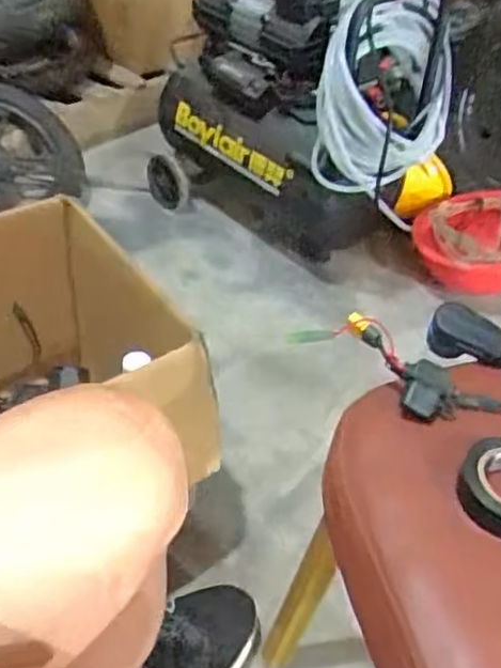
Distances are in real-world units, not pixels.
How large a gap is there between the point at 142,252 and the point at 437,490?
0.913 metres

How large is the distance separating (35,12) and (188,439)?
1142mm

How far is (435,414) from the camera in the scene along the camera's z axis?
1.485ft

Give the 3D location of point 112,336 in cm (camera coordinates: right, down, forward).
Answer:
(-17.9, 0.3, 93.1)

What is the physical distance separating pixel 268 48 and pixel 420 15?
0.791 feet

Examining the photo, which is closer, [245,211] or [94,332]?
[94,332]

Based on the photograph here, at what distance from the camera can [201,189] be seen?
1.351 m

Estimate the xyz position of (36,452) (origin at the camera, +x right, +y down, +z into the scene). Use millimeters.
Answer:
(-111, 61, 375)

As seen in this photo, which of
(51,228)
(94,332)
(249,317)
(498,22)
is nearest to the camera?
(51,228)

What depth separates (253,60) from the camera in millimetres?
1173

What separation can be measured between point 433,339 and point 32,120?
3.739 feet

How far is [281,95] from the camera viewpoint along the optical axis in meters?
1.149

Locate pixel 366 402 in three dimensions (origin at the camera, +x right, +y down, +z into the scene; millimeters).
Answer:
(77, 45, 483)

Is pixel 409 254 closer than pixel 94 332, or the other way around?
pixel 94 332

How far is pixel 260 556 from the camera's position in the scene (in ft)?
2.864

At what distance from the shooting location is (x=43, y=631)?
14.47 inches

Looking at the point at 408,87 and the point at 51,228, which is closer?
the point at 51,228

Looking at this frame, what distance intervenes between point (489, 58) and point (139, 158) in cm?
69.0

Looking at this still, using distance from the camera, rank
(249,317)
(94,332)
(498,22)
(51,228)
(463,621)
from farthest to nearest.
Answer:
1. (498,22)
2. (249,317)
3. (94,332)
4. (51,228)
5. (463,621)

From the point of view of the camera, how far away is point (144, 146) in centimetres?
142.4

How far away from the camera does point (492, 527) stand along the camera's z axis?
1.293 feet

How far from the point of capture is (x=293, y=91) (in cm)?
113.6

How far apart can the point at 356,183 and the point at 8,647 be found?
83.5cm
